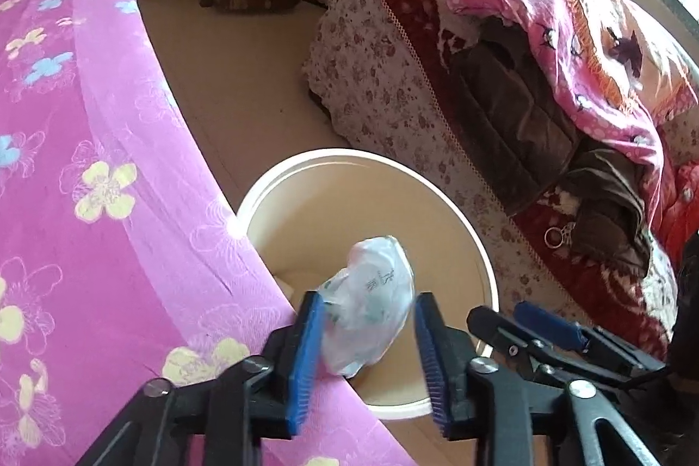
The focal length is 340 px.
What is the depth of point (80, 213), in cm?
12.0
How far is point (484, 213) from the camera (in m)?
0.598
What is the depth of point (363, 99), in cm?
75.9
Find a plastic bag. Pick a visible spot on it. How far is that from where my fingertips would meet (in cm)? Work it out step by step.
Where the fingertips would meet: at (367, 310), depth ~ 13.1 cm
Plastic bag: at (370, 296), depth ~ 11.3 cm
Ahead = object depth - fingertip depth = 11.3 - 13.1 = -1.8 cm
Right of the fingertips ~ 0.1 cm
Down from the fingertips ~ -1.0 cm
Distance = sqrt(ahead**2 + right**2 + down**2) = sqrt((-1.8)**2 + 0.1**2 + (-1.0)**2) = 2.1 cm
